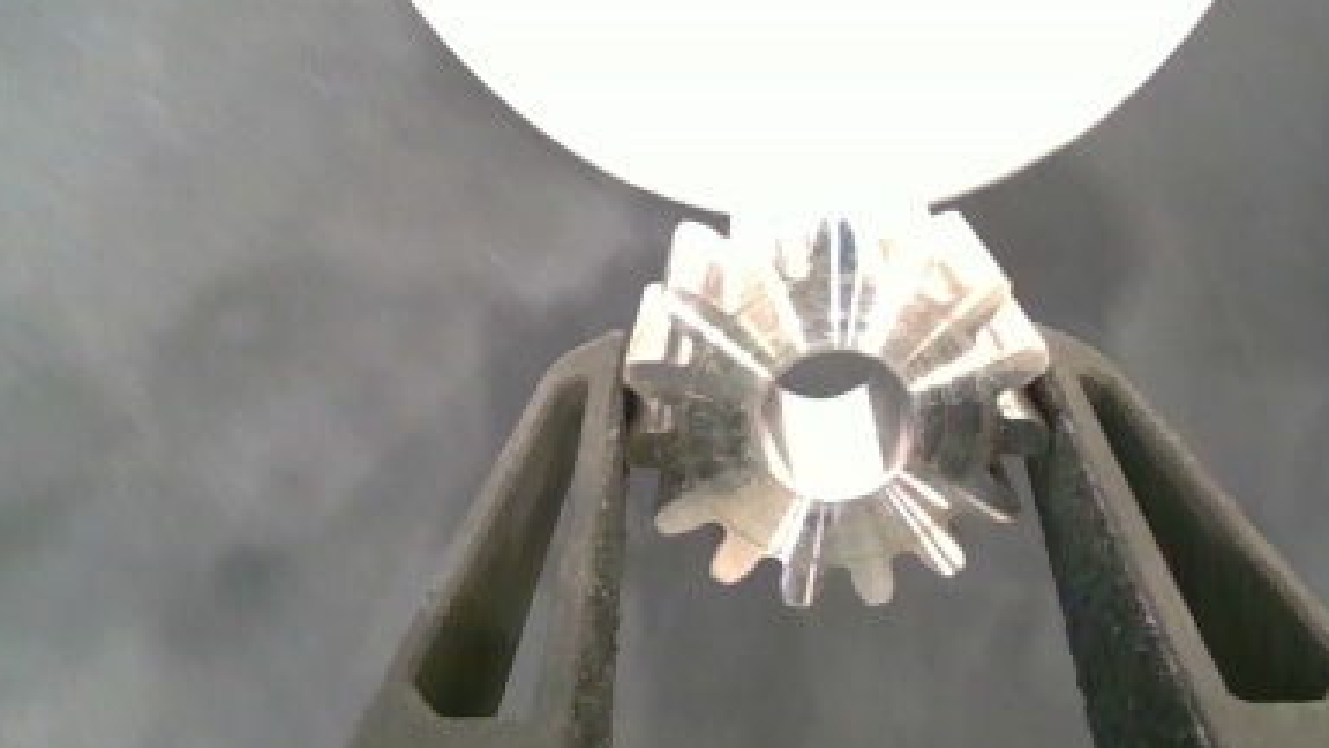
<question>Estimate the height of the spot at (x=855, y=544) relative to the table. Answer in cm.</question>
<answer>approx. 8.6cm</answer>
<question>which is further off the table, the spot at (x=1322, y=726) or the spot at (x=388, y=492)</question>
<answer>the spot at (x=1322, y=726)</answer>
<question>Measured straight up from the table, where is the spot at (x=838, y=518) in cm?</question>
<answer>approx. 8.6cm</answer>
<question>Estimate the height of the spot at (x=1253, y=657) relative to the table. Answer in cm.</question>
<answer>approx. 11.1cm</answer>
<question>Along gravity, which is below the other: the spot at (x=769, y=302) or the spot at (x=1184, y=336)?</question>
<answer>the spot at (x=1184, y=336)</answer>
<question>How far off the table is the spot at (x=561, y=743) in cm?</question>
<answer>approx. 12.7cm</answer>
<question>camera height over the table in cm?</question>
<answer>approx. 18.7cm</answer>
